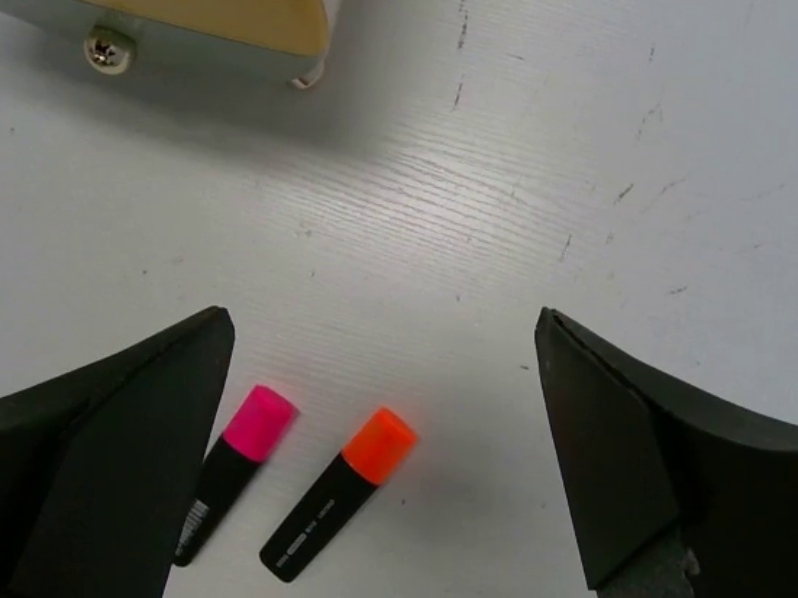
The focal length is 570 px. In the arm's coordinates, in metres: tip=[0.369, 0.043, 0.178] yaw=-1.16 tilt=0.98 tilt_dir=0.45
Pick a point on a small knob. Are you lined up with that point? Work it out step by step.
Small knob: at (109, 48)
Where the gripper would land if it went straight down: (412, 316)
Error right in the picture ≈ -0.142 m
Error up in the picture ≈ 0.125 m
Picture right, in the arm's axes = (cos(yaw), sin(yaw)) = (cos(-1.16), sin(-1.16)) = (0.399, -0.917)
Picture up, in the arm's axes = (-sin(yaw), cos(yaw)) = (0.917, 0.399)
Move = error right × picture right + error up × picture up = -0.142 × (0.399, -0.917) + 0.125 × (0.917, 0.399) = (0.058, 0.180) m
New position = tip + move = (0.369, 0.043) + (0.058, 0.180) = (0.427, 0.223) m
Length of the move = √(0.058² + 0.180²) = 0.189 m
Lined up (within 0.02 m)? 0.189 ≥ 0.02, so no
